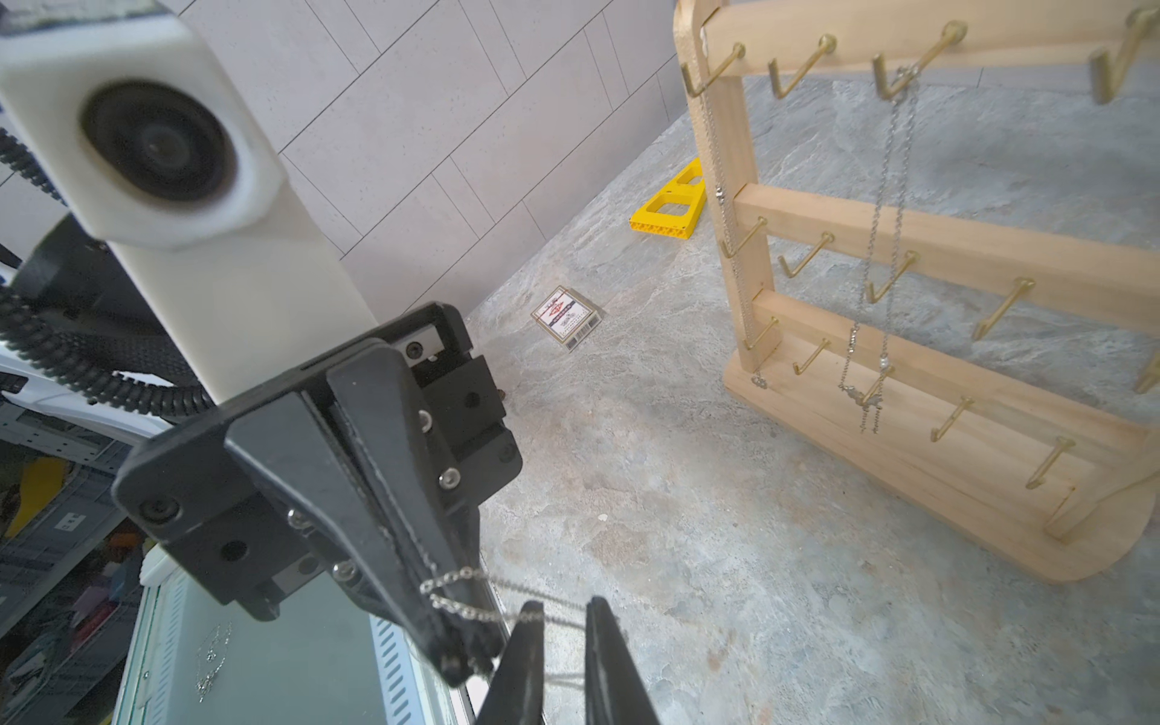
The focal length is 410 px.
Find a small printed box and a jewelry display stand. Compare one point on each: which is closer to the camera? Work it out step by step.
Small printed box: pixel (565, 315), depth ~ 54.2 cm
Jewelry display stand: pixel (968, 469), depth ~ 27.5 cm
Compare the depths: 27.5 < 54.2
Closer: jewelry display stand
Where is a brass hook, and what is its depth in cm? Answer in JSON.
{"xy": [956, 28], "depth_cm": 12.6}
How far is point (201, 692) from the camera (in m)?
0.53
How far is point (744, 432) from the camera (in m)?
0.37
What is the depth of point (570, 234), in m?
0.67
